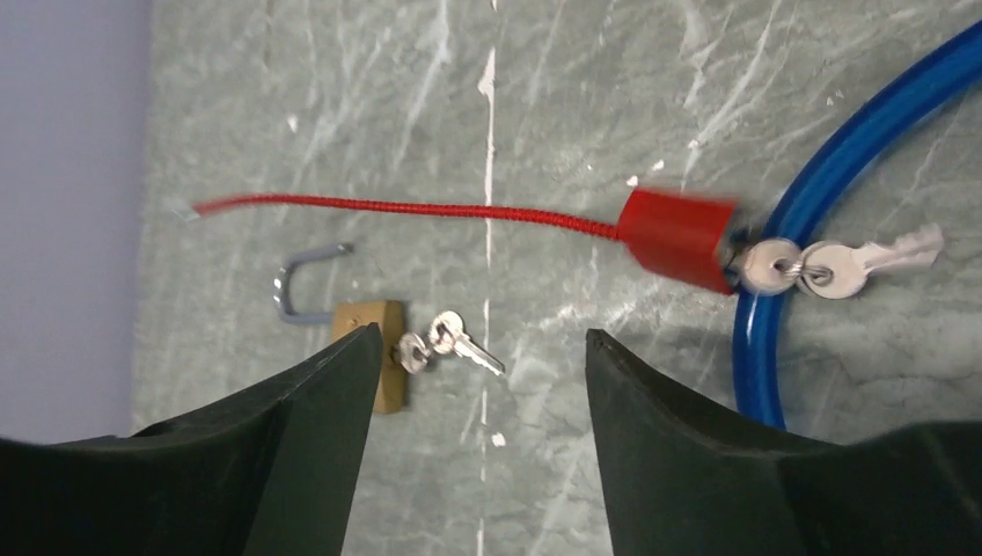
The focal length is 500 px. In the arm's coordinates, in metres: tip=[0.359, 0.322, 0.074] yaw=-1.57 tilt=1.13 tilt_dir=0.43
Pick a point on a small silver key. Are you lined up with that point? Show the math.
Small silver key: pixel (911, 254)
Where the gripper would land, going straight down: (589, 335)
Gap right in the image: about 0.099 m
Gap up in the image: about 0.023 m
Image right, in the arm's axes = (cos(yaw), sin(yaw)) = (cos(-1.57), sin(-1.57)) = (0.001, -1.000)
Image up, in the arm's axes = (-sin(yaw), cos(yaw)) = (1.000, 0.001)
Move = gap right * image right + gap up * image up = 0.099 * (0.001, -1.000) + 0.023 * (1.000, 0.001) = (0.023, -0.099) m
New position = tip + move = (0.359, 0.322) + (0.023, -0.099) = (0.382, 0.223) m
Length of the move = sqrt(0.023^2 + (-0.099)^2) = 0.102 m
Lined up (within 0.02 m)? 0.102 >= 0.02, so no
